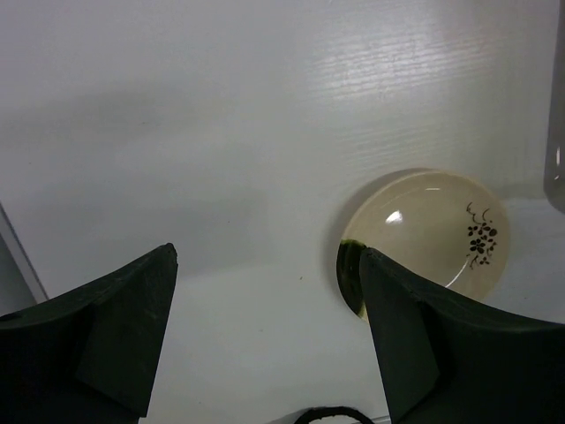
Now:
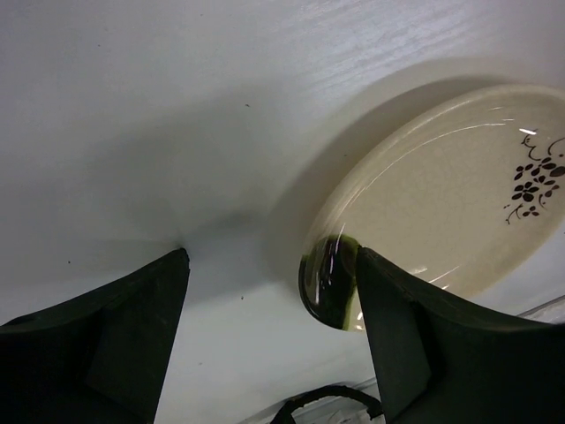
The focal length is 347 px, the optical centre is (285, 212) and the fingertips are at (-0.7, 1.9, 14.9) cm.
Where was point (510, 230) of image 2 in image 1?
[473, 273]
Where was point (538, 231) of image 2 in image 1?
[490, 276]
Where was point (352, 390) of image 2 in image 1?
[363, 417]
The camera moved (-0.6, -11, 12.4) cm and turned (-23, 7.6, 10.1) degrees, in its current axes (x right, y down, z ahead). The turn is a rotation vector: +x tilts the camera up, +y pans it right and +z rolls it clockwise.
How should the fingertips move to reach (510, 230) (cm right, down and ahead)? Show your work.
Same point in image 1: (473, 273)
Lens distortion: small
With the camera's turn undone = (473, 273) rotated by (23, -7.6, -10.1) degrees = (416, 103)
Disparity in y = 103 - 230 = -127 px
Pixels from centre = 103 - 212 = -109 px
Depth = (focal length · move down - pixels from centre · move ahead) / disparity = (347 · (-11) - (-109) · 12.4) / (-127) = (-3817 - (-1351.6)) / (-127) = -2465.4 / (-127) = 19.4 cm
Right of the camera = (x - centre x) · depth / focal length = (510 - 285) · 19.4 / 347 = 12.6 cm
Down from the camera = (y - centre y) · depth / focal length = (230 - 212) · 19.4 / 347 = 1.0 cm
Offset = (right, down, depth) - fingertips = (12.6, 1.0, 19.4) - (-0.7, 1.9, 14.9) = (13.3, -0.9, 4.5) cm
Between the fingers? no
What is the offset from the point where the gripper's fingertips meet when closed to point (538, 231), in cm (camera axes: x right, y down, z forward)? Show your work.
Same point in image 1: (490, 276)
Lens distortion: small
With the camera's turn undone = (490, 276) rotated by (23, -7.6, -10.1) degrees = (432, 104)
Disparity in y = 104 - 231 = -127 px
Pixels from centre = 104 - 212 = -108 px
Depth = (focal length · move down - pixels from centre · move ahead) / disparity = (347 · (-11) - (-108) · 12.4) / (-127) = (-3817 - (-1339.2)) / (-127) = -2477.8 / (-127) = 19.5 cm
Right of the camera ≈ 14.4 cm
Down from the camera ≈ 1.1 cm
Offset = (right, down, depth) - fingertips = (14.4, 1.1, 19.5) - (-0.7, 1.9, 14.9) = (15.1, -0.8, 4.6) cm
Between the fingers? no
